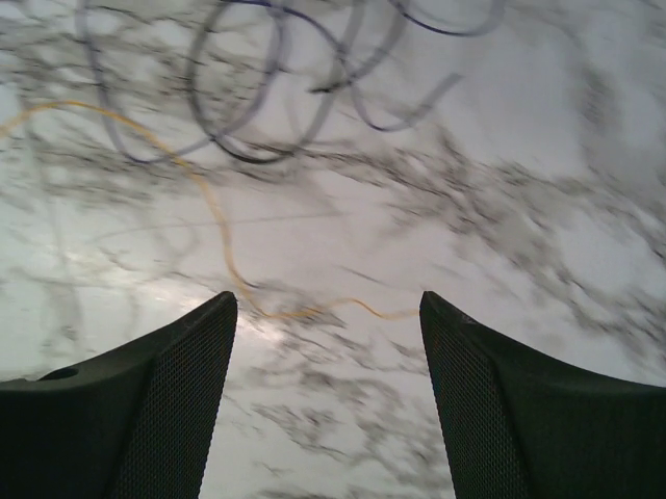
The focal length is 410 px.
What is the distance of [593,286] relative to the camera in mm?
309

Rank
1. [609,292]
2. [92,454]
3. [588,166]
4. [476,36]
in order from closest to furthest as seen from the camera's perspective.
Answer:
[92,454], [476,36], [588,166], [609,292]

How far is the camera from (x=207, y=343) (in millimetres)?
116

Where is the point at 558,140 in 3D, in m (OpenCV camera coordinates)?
(0.152, -0.076, 0.276)

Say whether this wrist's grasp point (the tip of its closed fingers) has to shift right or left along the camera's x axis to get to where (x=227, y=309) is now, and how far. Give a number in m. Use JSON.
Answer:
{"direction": "left", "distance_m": 0.031}

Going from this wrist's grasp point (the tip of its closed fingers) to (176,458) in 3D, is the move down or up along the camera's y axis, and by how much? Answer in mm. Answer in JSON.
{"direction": "down", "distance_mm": 30}

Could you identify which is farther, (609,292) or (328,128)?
(609,292)

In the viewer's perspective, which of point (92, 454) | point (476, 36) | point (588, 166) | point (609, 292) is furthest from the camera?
point (609, 292)

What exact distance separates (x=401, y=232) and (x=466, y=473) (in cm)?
20.2

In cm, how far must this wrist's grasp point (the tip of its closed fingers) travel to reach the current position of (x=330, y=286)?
15.1

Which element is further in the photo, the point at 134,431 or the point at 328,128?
the point at 328,128

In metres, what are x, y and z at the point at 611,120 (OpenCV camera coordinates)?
(0.187, -0.089, 0.274)

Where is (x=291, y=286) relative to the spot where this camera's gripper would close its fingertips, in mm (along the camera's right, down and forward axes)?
(-26, 7, 150)

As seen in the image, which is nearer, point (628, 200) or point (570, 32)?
point (570, 32)

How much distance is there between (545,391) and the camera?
0.209 feet

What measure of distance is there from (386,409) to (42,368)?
27.0 centimetres

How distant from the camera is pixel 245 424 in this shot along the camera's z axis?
13.07 inches

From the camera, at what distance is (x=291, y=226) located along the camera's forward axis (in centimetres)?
28.6

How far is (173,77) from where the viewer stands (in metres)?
0.25

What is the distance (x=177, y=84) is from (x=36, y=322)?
0.20 m

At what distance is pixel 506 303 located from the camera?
1.018ft

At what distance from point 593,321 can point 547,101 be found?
0.17 meters

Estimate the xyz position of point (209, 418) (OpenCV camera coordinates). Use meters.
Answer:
(-0.037, 0.049, 0.119)

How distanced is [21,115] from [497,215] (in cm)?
32.3

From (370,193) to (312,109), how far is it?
2.66 inches

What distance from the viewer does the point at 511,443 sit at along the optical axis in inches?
3.00

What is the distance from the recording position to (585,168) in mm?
283
